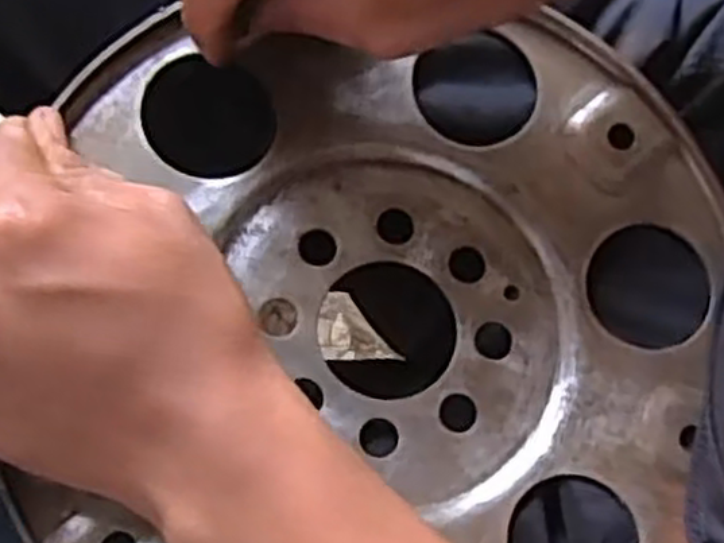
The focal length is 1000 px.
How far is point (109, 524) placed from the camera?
1.036ft

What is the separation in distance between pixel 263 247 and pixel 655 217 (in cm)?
14.4

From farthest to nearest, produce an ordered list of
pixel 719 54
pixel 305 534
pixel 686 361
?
pixel 719 54 > pixel 686 361 > pixel 305 534

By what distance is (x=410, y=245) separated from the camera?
14.14 inches

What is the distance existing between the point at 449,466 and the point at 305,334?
0.068 metres

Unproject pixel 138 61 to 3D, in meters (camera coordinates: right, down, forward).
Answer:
(-0.078, -0.073, 0.359)

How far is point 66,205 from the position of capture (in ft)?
0.925

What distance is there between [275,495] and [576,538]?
12.2cm

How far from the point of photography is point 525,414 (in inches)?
13.67

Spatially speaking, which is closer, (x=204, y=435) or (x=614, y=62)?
(x=204, y=435)

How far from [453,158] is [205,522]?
16.4 centimetres

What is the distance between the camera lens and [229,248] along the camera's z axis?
0.351 metres

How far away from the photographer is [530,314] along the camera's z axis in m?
0.357

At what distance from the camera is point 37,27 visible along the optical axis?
0.385 m

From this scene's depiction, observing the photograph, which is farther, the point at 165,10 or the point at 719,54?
the point at 719,54

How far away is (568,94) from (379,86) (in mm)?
72

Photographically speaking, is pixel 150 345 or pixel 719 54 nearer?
pixel 150 345

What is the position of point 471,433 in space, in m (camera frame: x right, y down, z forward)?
(0.038, 0.057, 0.344)

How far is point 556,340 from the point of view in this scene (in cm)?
35.4

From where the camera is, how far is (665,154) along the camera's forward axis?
0.372 m

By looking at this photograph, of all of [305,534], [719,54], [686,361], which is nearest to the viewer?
[305,534]

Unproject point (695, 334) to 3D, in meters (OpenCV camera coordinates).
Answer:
(0.121, 0.023, 0.358)

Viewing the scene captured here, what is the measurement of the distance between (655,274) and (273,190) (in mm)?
144
